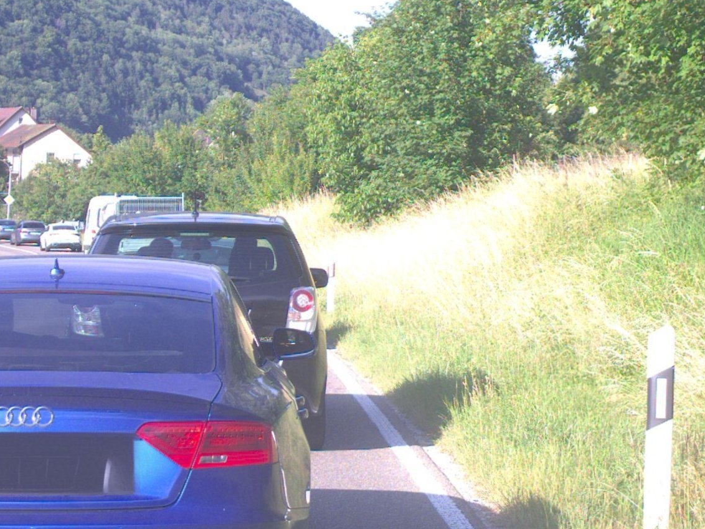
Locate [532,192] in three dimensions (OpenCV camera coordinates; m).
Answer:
(4.15, -1.66, 49.18)

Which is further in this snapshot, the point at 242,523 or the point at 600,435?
the point at 600,435

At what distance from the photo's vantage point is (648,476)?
38.0 feet

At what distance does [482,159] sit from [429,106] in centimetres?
204

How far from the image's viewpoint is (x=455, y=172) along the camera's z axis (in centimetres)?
5724

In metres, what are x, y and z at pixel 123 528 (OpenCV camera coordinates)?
(-0.70, 0.80, 6.50)

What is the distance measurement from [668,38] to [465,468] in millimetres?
11985

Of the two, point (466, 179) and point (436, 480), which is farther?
point (466, 179)

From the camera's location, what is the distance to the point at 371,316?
30782 millimetres

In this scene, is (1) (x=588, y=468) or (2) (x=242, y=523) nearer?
(2) (x=242, y=523)

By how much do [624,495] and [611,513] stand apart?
0.15m

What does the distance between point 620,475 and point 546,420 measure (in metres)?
3.60

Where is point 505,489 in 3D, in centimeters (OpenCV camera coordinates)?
(87, 127, 1221)

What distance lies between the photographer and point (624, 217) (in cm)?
3660

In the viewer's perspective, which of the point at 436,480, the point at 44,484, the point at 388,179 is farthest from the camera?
the point at 388,179

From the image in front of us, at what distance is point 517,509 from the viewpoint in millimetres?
11503

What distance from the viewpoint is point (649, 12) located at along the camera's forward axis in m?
26.3

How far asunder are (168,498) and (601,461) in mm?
5776

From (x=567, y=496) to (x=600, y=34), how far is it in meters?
17.7

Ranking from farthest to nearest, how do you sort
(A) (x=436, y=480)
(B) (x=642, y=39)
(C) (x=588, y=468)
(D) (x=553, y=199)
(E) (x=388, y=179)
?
(E) (x=388, y=179) → (D) (x=553, y=199) → (B) (x=642, y=39) → (A) (x=436, y=480) → (C) (x=588, y=468)

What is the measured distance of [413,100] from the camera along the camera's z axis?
6438 cm

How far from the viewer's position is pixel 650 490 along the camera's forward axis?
36.3ft

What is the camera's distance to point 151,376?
6.68 m
